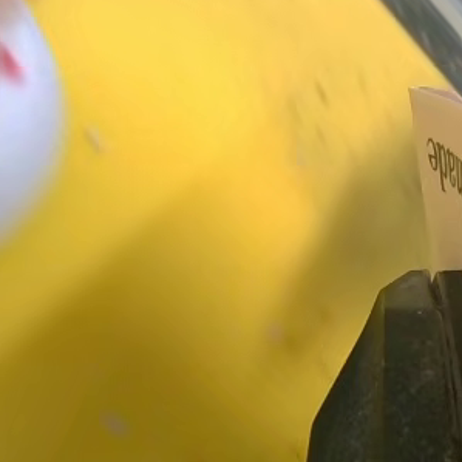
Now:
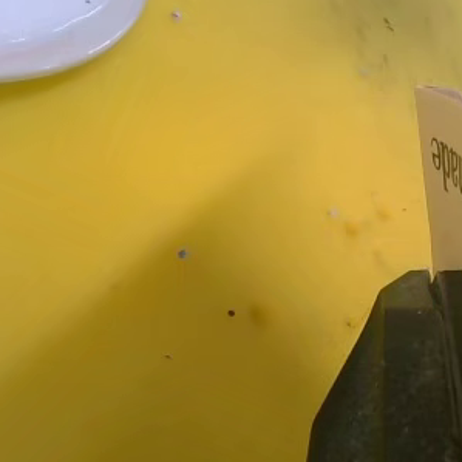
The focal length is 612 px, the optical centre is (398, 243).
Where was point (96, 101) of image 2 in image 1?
[12, 265]
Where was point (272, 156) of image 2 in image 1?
[207, 283]
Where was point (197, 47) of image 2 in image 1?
[119, 173]
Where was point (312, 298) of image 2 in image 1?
[257, 438]
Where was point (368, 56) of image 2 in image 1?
[303, 136]
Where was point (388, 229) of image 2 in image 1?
[332, 333]
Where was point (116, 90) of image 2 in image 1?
[34, 247]
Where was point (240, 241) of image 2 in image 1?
[177, 394]
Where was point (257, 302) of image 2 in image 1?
[198, 460]
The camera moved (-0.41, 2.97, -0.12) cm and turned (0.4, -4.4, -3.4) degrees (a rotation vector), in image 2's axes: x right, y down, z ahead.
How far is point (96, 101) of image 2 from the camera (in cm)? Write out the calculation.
Same point in image 1: (12, 265)
Lens distortion: too large to triangulate
Estimated depth ≈ 12.2 cm
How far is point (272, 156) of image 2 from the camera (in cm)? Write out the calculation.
Same point in image 1: (207, 283)
Lens distortion: small
With the camera's turn undone = (207, 283) rotated by (-0.4, 4.4, 3.4) degrees = (255, 277)
Parallax in y = 277 - 156 = 121 px
Pixels from centre = 277 - 243 = 34 px
Depth = (focal length * move down - pixels from centre * move ahead) / parallax = (612 * 2.97 - 34 * (-0.12)) / 121 = (1817.64 - (-4.08)) / 121 = 1821.72 / 121 = 15.1 cm
